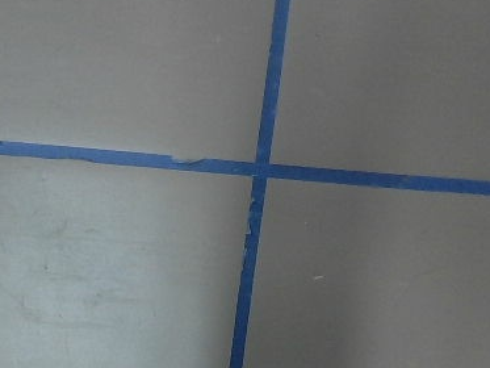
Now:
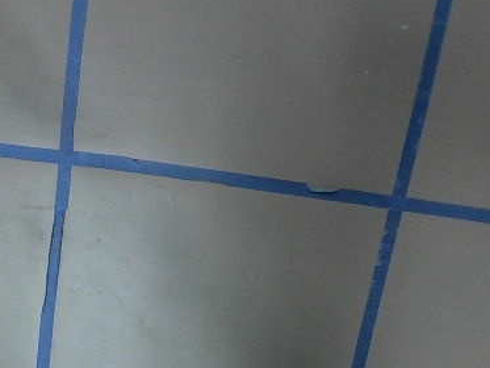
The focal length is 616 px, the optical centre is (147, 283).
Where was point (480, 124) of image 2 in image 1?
[335, 85]
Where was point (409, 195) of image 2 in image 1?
[272, 161]
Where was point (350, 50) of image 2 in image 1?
[198, 19]
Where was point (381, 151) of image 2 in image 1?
[240, 119]
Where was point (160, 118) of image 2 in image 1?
[20, 99]
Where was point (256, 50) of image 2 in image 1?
[106, 25]
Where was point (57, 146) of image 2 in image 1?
out of view
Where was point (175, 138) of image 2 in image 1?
[36, 118]
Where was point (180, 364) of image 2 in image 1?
[64, 344]
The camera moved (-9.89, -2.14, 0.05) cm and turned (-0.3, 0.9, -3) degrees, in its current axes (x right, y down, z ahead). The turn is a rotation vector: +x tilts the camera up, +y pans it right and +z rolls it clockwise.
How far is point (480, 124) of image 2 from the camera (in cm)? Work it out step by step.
Match in image 1: (335, 85)
Lens distortion: small
Without the rotation = (335, 85) rotated by (0.3, -0.9, 3) degrees = (335, 92)
Shift in x = 335 - 480 = -145 px
Pixels from centre = 335 - 147 = 188 px
Depth = (focal length * move right - pixels from centre * move ahead) / shift = (616 * (-9.89) - 188 * 0.05) / (-145) = (-6092.24 - 9.4) / (-145) = -6101.64 / (-145) = 42.1 cm
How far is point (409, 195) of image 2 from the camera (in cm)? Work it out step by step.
Match in image 1: (272, 161)
Lens distortion: small
Without the rotation = (272, 161) rotated by (0.3, -0.9, 3) degrees = (268, 164)
Shift in x = 268 - 409 = -141 px
Pixels from centre = 268 - 147 = 121 px
Depth = (focal length * move right - pixels from centre * move ahead) / shift = (616 * (-9.89) - 121 * 0.05) / (-141) = (-6092.24 - 6.05) / (-141) = -6098.29 / (-141) = 43.3 cm
